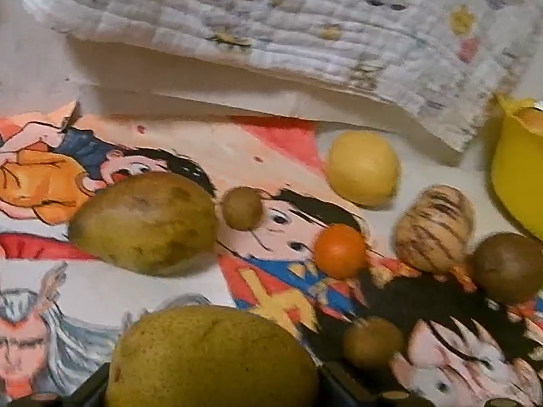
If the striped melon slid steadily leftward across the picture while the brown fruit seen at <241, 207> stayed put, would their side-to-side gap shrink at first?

yes

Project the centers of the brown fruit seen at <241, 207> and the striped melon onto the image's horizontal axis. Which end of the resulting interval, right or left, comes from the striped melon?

right

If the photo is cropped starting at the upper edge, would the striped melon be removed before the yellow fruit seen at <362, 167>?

no

